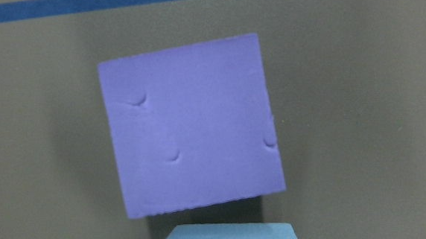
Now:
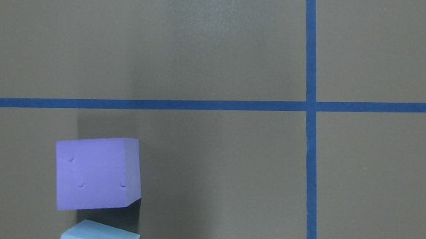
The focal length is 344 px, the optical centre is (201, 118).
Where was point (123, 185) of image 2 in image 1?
[271, 142]
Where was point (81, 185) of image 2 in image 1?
[174, 157]
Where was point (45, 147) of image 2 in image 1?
[64, 92]
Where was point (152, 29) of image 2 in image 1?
out of view
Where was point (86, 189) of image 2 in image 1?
[188, 164]
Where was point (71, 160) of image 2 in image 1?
[140, 103]
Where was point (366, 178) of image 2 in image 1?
out of view
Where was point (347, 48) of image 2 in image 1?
out of view
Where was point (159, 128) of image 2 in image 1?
[277, 25]
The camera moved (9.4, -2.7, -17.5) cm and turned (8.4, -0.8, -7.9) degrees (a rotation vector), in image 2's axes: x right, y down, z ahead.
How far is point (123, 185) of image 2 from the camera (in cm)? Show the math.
In image 1: (271, 142)
Lens distortion: small
With the camera's turn undone = (271, 142) rotated by (-8.4, 0.8, 7.9) degrees = (270, 204)
Parallax in x = 270 - 123 = 147 px
Pixels from centre = 270 - 201 = 69 px
Depth = (focal length * move right - pixels from centre * move ahead) / parallax = (344 * 9.4 - 69 * (-17.5)) / 147 = (3233.6 - (-1207.5)) / 147 = 4441.1 / 147 = 30.2 cm
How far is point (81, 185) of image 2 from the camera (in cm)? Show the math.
In image 1: (174, 157)
Lens distortion: small
With the camera's turn undone = (174, 157) rotated by (-8.4, 0.8, 7.9) degrees = (169, 205)
Parallax in x = 169 - 81 = 88 px
Pixels from centre = 169 - 201 = -32 px
Depth = (focal length * move right - pixels from centre * move ahead) / parallax = (344 * 9.4 - (-32) * (-17.5)) / 88 = (3233.6 - 560) / 88 = 2673.6 / 88 = 30.4 cm
